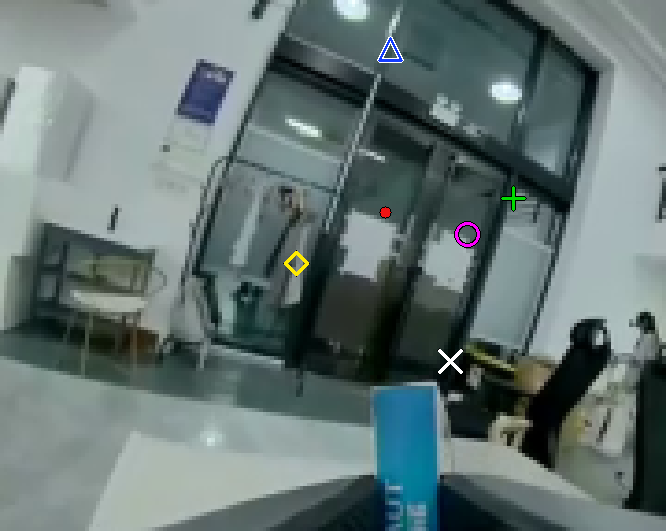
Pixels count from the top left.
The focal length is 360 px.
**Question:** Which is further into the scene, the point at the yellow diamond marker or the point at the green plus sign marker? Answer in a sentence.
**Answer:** For the point at the yellow diamond marker versus the point at the green plus sign marker, the deeper object is the point at the green plus sign marker.

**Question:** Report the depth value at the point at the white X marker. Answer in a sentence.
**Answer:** Along the camera's viewing axis, the point at the white X marker is 11.0ft out.

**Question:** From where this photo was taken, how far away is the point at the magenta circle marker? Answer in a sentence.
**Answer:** In camera coordinates, the point at the magenta circle marker has a depth of 10.8ft.

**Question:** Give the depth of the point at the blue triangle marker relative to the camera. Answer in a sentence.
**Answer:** From the lens, the point at the blue triangle marker is about 10.1ft away.

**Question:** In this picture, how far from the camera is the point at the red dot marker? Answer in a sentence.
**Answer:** The photo places the point at the red dot marker at a depth of 10.3ft.

